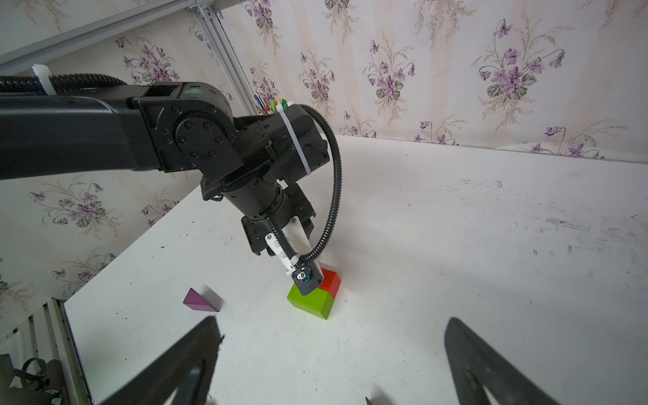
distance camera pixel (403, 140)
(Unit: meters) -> around 0.616 meters
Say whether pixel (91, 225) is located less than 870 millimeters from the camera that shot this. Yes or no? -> yes
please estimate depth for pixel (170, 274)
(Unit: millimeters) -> around 487 millimeters
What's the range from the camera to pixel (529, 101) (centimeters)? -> around 42.9 centimeters
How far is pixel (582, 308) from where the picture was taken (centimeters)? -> around 26.4 centimeters
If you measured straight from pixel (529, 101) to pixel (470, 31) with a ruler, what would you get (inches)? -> around 6.6 inches
